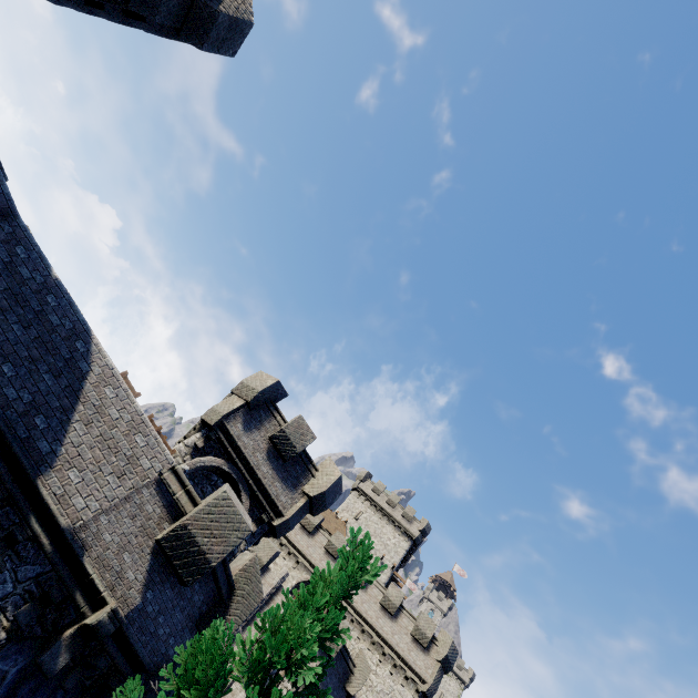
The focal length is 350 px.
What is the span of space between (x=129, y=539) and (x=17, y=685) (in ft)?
9.03

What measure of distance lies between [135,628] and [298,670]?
5.70 m

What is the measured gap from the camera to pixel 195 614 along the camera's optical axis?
32.1 feet

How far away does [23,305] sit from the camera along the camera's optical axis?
29.9 feet

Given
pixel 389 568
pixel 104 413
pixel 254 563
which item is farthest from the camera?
pixel 389 568

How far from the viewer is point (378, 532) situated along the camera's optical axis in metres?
45.6

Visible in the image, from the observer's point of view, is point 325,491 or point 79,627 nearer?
point 79,627

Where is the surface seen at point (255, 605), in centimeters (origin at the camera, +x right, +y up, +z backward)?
(-287, -786, -1086)

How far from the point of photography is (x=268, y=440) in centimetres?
1576

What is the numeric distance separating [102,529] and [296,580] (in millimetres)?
25113

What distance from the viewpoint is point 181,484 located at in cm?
953

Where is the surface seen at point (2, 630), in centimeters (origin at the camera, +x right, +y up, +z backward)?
(-693, -565, -711)

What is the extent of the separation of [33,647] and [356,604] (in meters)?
26.2

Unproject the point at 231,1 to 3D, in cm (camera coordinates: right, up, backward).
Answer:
(-334, 980, -1001)

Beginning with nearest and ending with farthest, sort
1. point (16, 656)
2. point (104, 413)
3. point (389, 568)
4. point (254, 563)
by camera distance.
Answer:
point (16, 656) < point (104, 413) < point (254, 563) < point (389, 568)

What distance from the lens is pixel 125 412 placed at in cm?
942

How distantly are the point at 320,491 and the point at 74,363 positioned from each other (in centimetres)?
1045

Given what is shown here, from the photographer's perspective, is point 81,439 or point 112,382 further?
point 112,382

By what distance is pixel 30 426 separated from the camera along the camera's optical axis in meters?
8.23

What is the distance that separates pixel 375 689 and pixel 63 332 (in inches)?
1180

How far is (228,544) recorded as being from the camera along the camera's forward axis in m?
8.98

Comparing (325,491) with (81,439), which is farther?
(325,491)

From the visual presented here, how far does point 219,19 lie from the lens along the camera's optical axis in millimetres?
9868
